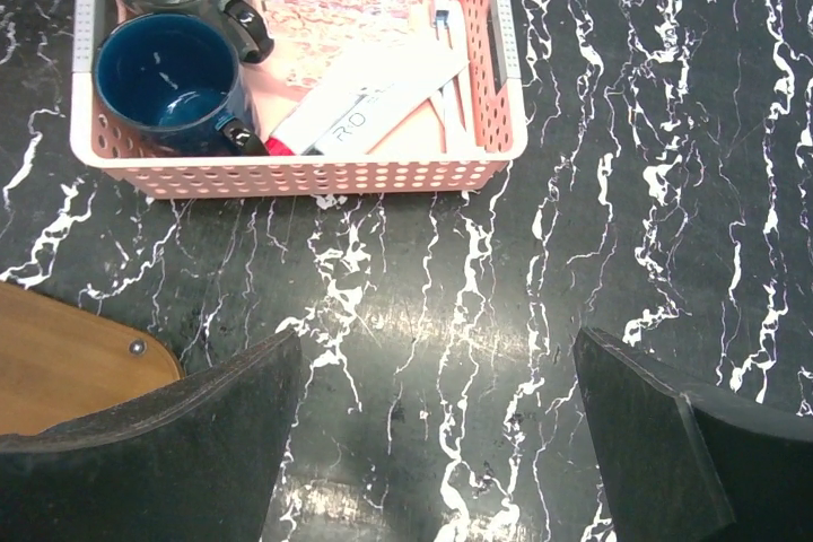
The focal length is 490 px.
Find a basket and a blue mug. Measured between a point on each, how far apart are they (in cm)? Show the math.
Basket: at (416, 168), depth ≈ 36.1 cm
Blue mug: at (167, 72), depth ≈ 36.0 cm
Difference in the image plane ≈ 19.8 cm
Depth difference = 36.1 − 36.0 = 0.1 cm
Distance = √(difference in the image plane² + depth difference²) = √(19.8² + 0.1²) = 19.8 cm
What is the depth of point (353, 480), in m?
0.36
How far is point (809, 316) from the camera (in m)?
0.46
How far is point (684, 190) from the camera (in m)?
0.47
